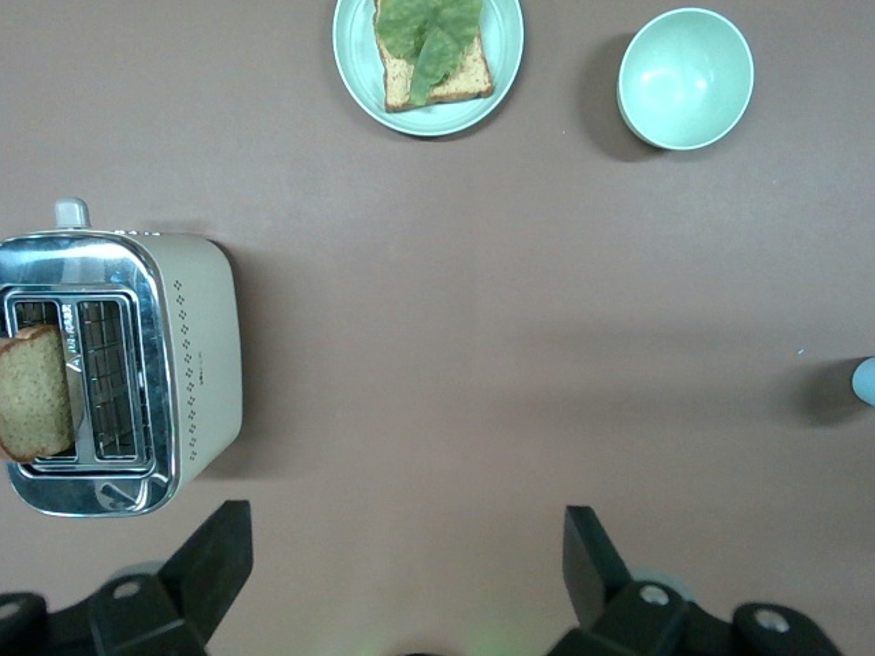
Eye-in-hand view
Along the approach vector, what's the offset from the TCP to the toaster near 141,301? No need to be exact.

Around 28 cm.

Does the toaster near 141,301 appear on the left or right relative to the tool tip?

Left.

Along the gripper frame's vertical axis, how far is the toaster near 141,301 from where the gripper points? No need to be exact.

Up by 7 cm.

